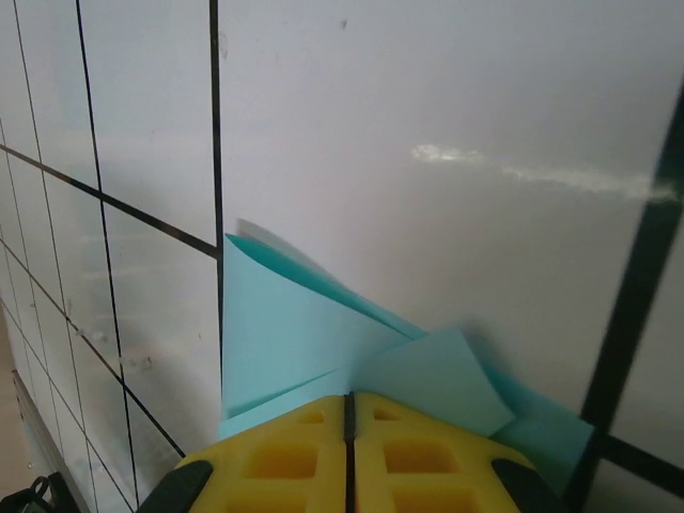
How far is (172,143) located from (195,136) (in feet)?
0.05

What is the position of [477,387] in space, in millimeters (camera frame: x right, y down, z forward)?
(23, 21, 71)

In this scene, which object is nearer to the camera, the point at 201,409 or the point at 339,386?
the point at 339,386

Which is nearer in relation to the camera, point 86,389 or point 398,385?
point 398,385

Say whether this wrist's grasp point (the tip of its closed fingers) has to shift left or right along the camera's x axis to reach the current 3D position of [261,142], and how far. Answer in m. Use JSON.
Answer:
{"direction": "left", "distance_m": 0.021}

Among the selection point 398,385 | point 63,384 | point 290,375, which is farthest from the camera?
point 63,384

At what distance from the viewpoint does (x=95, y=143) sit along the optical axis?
7.16 inches

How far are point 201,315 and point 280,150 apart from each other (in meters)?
0.07

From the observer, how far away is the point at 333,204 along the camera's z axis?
0.09m

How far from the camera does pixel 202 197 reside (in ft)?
0.41

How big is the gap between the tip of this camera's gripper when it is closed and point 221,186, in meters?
0.07

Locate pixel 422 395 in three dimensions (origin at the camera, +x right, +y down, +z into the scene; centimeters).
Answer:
(1.5, 2.6, 8.0)

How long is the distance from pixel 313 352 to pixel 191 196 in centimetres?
6.4

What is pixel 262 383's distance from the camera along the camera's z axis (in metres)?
0.12

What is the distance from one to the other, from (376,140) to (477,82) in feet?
0.07

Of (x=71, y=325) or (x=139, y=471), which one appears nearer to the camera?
(x=139, y=471)

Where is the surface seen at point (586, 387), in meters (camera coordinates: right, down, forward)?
(0.035, 0.018, 0.060)

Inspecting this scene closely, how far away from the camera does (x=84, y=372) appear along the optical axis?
27.8cm

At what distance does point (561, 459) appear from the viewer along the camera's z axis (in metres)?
0.07

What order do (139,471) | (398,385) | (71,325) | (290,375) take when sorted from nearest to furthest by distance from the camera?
1. (398,385)
2. (290,375)
3. (139,471)
4. (71,325)

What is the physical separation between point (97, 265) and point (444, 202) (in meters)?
0.20

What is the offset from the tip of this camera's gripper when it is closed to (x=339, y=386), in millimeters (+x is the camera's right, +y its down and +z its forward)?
(-3, -5, 5)

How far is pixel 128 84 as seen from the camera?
14.6 centimetres

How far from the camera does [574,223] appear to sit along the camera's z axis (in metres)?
0.06

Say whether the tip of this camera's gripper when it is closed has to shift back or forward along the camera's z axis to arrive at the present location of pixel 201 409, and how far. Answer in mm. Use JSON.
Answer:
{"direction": "forward", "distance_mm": 64}

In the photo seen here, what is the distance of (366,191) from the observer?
3.22 inches

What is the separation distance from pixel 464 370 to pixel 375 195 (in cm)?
3.6
